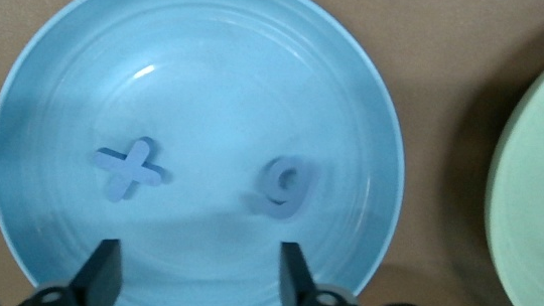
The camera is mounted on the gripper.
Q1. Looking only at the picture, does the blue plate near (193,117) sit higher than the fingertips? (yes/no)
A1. yes

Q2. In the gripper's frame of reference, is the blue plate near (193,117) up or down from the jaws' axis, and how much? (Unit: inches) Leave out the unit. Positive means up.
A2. 2.4

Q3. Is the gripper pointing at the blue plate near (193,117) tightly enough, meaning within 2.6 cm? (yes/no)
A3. no

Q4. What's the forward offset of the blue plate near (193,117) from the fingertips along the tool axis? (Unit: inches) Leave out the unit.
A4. 1.7

